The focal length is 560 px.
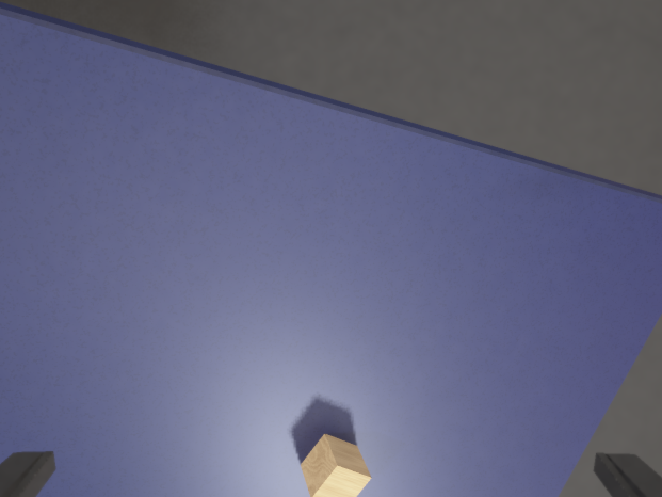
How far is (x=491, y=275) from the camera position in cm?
32.3

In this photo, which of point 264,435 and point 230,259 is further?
point 264,435

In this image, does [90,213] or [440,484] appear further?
[440,484]

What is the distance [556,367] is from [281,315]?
195 mm

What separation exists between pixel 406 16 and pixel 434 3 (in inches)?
2.22

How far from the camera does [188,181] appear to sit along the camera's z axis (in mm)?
252

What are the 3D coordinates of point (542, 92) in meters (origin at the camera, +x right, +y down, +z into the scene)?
(0.430, -0.318, 1.150)

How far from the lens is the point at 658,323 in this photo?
154.3 cm

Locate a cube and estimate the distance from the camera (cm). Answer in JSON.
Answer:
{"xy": [335, 471], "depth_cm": 31.5}

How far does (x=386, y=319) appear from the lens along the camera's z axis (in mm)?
314

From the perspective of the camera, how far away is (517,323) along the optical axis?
0.344 metres

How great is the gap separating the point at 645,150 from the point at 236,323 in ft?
4.215

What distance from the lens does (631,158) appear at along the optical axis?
1284mm

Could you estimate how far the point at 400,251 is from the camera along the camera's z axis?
0.298m

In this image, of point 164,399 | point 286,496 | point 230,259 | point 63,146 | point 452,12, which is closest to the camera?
point 63,146

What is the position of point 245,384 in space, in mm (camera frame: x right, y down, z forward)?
(-46, 74, 305)

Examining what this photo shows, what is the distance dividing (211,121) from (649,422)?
6.198 ft

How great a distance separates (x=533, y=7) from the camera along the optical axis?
1.071m
